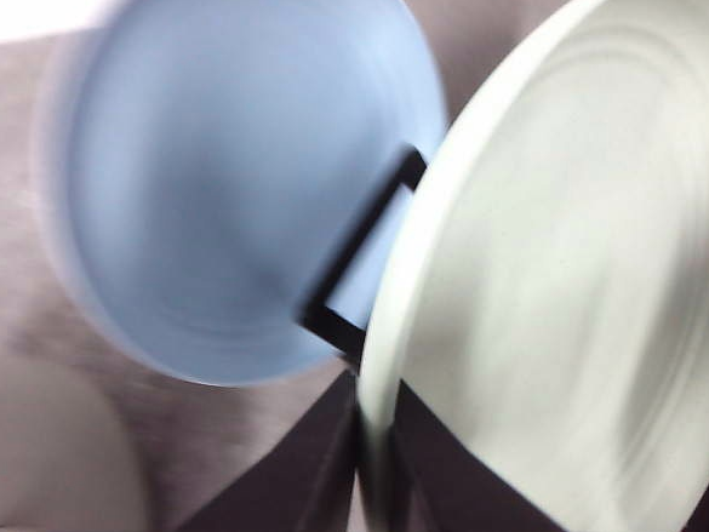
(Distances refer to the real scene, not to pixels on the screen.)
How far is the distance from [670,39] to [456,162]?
9.4cm

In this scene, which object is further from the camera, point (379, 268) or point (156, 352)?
point (379, 268)

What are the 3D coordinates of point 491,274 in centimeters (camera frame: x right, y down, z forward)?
(3.6, 0.2, 14.4)

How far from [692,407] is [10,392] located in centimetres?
31.4

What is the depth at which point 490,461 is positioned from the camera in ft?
0.53

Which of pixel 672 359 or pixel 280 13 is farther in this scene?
pixel 280 13

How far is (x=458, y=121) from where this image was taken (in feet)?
0.34

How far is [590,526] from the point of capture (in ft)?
0.65

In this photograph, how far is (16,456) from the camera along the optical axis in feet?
0.84

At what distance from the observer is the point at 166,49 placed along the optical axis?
0.21m

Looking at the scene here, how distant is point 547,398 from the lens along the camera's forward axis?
0.18m

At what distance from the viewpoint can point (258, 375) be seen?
27.9cm

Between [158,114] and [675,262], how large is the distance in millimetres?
208

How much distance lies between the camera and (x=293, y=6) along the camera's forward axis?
241 mm

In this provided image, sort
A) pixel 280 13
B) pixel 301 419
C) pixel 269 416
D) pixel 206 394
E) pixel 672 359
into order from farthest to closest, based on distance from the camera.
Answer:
pixel 206 394 → pixel 269 416 → pixel 280 13 → pixel 672 359 → pixel 301 419

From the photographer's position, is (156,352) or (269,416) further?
(269,416)

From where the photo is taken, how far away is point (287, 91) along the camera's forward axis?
0.26m

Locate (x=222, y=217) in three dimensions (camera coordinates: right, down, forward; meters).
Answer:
(-0.062, -0.023, 0.258)

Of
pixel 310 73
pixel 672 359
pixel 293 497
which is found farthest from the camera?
pixel 310 73

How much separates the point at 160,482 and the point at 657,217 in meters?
0.31

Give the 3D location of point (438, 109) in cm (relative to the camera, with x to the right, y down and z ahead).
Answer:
(4.5, -8.4, 29.3)

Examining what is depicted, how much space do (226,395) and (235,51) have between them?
0.695 ft
